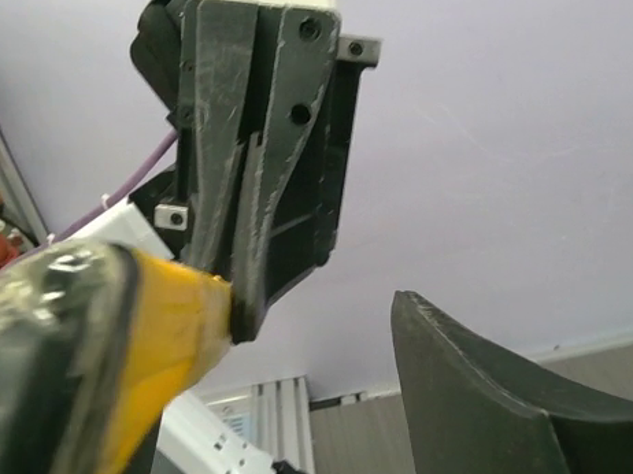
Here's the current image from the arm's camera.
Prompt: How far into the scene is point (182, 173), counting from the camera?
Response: approximately 22.8 centimetres

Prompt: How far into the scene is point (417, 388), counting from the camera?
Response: approximately 12.3 centimetres

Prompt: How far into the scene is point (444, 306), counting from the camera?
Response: approximately 83.3 centimetres

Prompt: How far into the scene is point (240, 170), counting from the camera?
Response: approximately 17.9 centimetres

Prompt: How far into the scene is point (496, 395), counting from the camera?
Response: approximately 7.7 centimetres

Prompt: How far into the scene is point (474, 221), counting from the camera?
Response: approximately 76.9 centimetres

